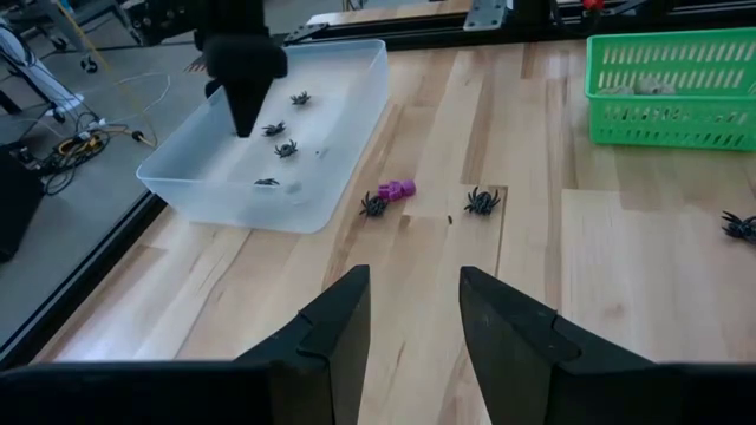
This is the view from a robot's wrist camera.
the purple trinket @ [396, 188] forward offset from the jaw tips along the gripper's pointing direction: 24.3 centimetres
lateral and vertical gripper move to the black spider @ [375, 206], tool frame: Left by 1.7 centimetres and down by 5.6 centimetres
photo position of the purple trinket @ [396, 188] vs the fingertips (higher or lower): Higher
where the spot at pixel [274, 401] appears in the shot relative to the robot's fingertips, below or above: Below
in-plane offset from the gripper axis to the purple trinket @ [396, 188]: Right by 0.3 centimetres and down by 4.1 centimetres
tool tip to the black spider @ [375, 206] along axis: 23.6 centimetres
